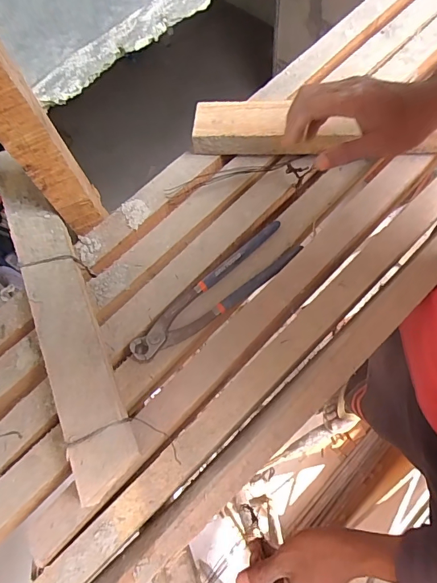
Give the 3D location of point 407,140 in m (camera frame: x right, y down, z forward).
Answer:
(0.168, -0.134, 0.352)

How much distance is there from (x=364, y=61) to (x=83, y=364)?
0.549m

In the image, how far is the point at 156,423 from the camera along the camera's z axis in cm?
39.1

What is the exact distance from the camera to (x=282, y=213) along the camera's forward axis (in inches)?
19.28

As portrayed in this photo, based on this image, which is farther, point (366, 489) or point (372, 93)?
point (366, 489)

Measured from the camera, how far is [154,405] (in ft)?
1.299

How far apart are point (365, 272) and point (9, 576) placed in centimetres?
57.5

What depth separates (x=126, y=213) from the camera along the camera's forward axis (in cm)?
48.3

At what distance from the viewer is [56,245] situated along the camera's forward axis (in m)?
0.436

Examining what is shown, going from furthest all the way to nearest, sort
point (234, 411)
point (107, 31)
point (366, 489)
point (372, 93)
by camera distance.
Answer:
1. point (366, 489)
2. point (107, 31)
3. point (234, 411)
4. point (372, 93)

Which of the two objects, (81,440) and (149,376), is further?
(149,376)

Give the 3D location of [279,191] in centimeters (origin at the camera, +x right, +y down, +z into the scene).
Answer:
(7.6, -12.5, 49.3)

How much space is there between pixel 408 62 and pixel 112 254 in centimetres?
49.5

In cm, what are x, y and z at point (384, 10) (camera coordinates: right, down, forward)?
(25.0, -42.1, 59.3)

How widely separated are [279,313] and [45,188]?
0.277m

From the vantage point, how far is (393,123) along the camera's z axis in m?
0.345

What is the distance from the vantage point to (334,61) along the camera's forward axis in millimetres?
559

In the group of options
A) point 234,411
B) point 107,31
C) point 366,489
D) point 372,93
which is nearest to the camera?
point 372,93

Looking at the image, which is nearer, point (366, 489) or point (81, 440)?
point (81, 440)

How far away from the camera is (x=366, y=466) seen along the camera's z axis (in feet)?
8.262

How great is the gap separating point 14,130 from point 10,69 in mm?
46

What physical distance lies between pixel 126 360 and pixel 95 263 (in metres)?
0.123

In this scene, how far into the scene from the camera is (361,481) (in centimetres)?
249.8
